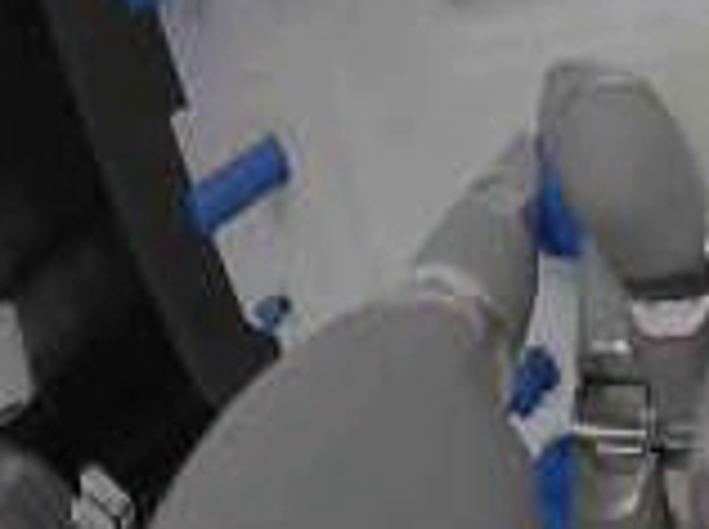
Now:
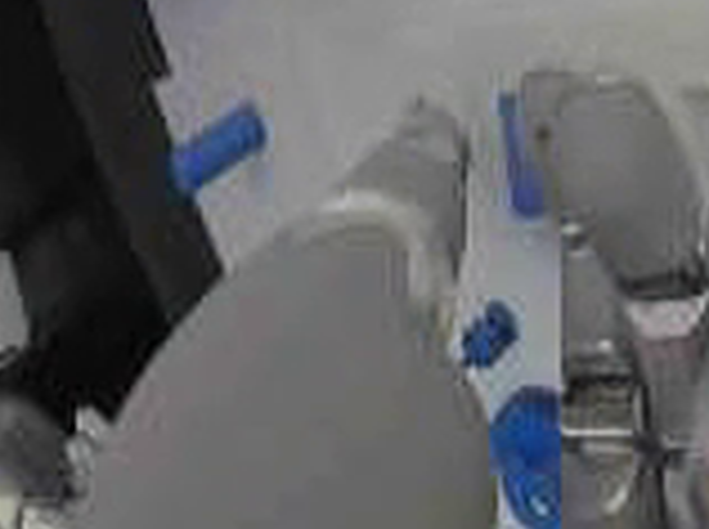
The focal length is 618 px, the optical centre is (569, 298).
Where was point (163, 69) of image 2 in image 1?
[181, 102]
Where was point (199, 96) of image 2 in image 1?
[220, 130]
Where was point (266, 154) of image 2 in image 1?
[291, 192]
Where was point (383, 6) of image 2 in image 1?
[421, 38]
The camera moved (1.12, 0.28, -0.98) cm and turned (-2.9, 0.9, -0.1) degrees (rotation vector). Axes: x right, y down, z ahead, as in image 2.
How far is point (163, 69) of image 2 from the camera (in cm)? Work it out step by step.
Match in image 1: (181, 102)
Lens distortion: too large to triangulate
Depth ~ 27.3 cm
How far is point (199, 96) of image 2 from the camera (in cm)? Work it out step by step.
Match in image 1: (220, 130)
Lens distortion: too large to triangulate
Depth ~ 25.2 cm
